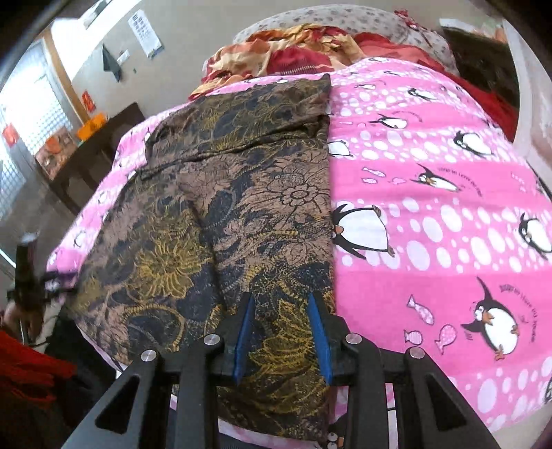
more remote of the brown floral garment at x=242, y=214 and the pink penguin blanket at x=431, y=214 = the brown floral garment
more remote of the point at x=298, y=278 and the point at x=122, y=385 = the point at x=298, y=278
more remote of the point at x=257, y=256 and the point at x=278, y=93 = the point at x=278, y=93
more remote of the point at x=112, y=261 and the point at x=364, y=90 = the point at x=364, y=90
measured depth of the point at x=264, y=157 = 25 cm
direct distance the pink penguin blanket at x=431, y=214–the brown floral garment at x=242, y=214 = 17 cm
